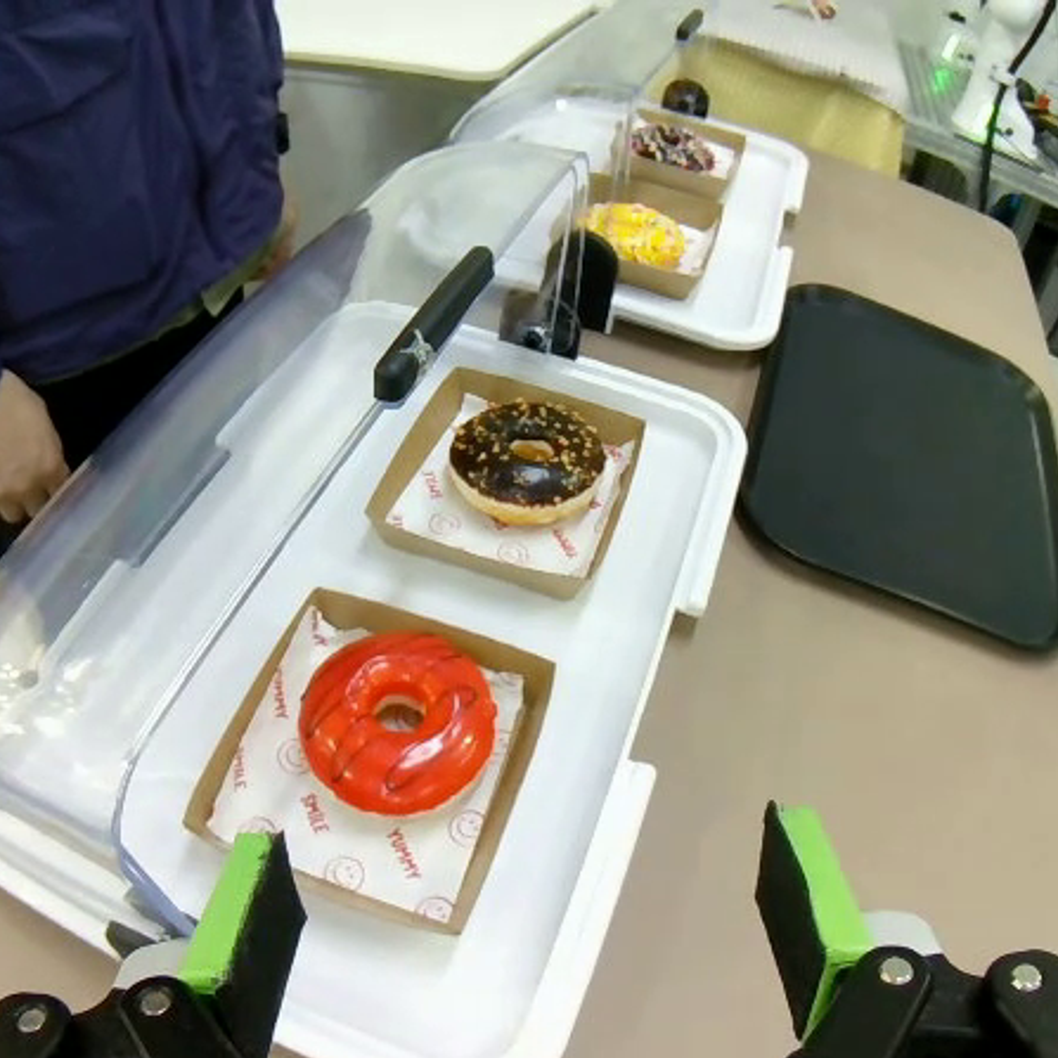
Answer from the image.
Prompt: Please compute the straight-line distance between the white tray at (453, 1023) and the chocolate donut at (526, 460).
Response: 31.4 cm

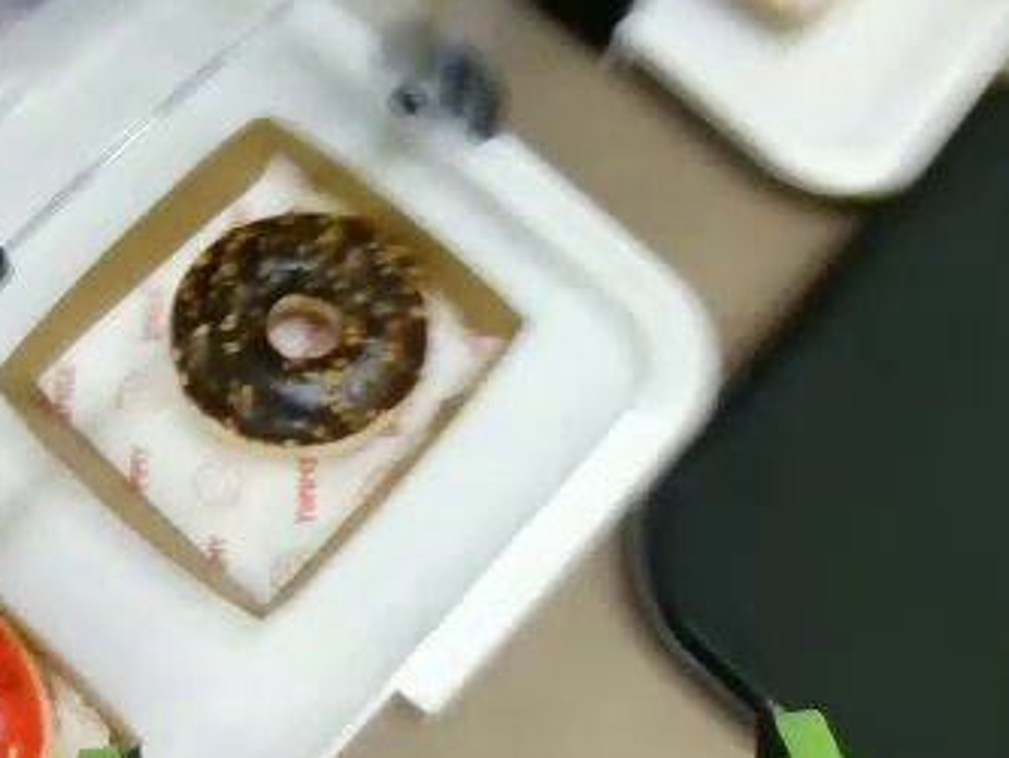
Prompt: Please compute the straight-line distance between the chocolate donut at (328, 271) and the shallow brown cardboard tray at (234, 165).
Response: 6.1 cm

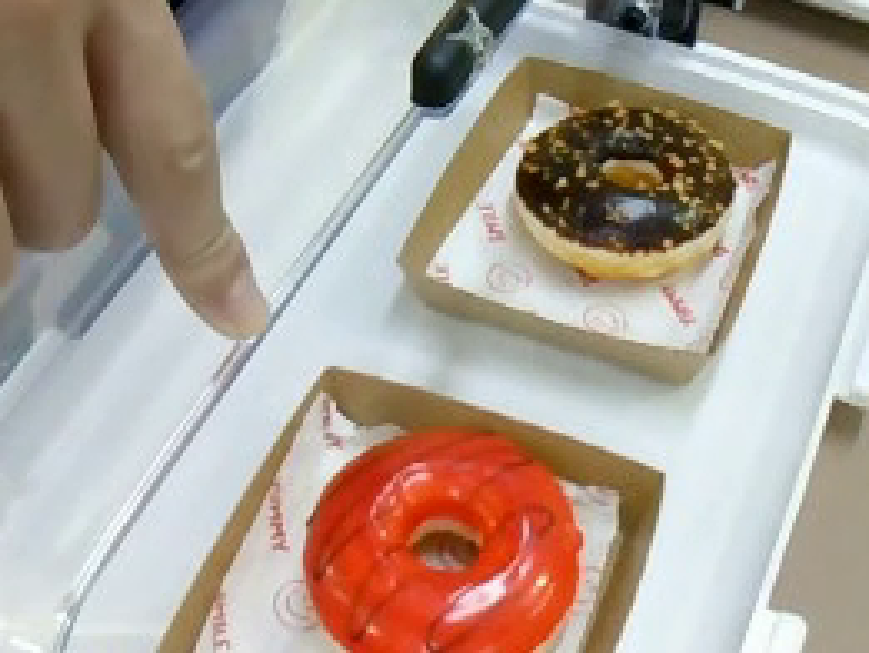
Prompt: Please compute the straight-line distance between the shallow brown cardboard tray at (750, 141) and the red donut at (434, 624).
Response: 27.9 cm

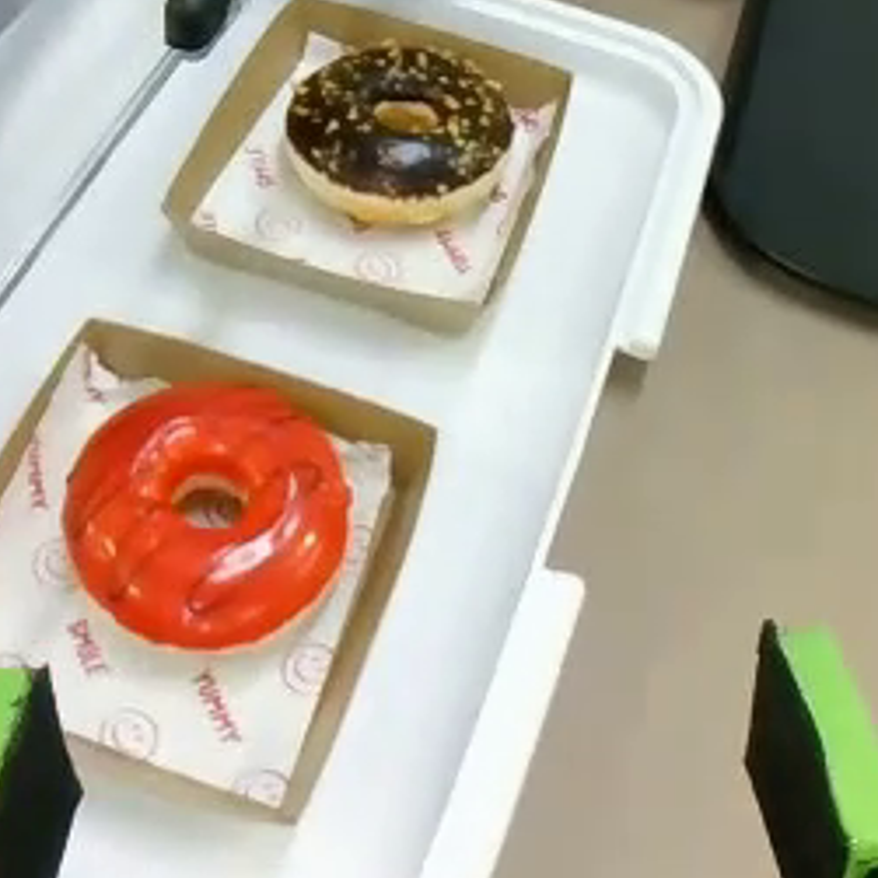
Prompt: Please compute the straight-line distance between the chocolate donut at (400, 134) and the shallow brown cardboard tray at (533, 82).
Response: 8.4 cm

